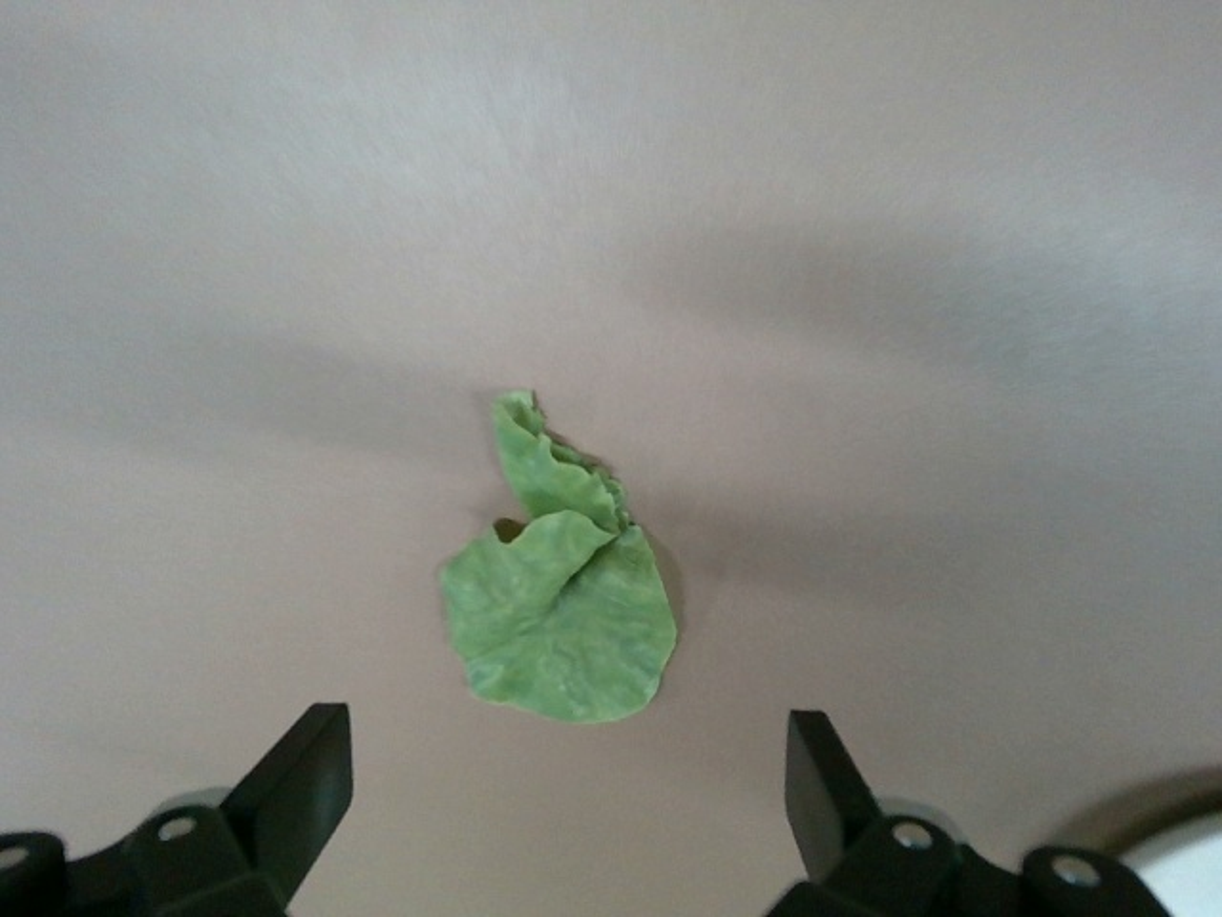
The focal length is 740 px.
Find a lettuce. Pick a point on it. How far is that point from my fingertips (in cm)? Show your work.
Where the fingertips would meet: at (570, 746), depth ≈ 16.4 cm
Lettuce: at (560, 612), depth ≈ 31.1 cm
Ahead = object depth − fingertip depth = 31.1 − 16.4 = 14.7 cm
Right of the fingertips ≈ -1.3 cm
Down from the fingertips ≈ -0.1 cm
Straight-line distance = √(ahead² + right² + down²) = √(14.7² + (-1.3)² + (-0.1)²) = 14.8 cm
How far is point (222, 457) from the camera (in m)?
0.31
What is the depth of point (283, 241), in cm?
27.5
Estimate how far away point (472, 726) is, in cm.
34.5
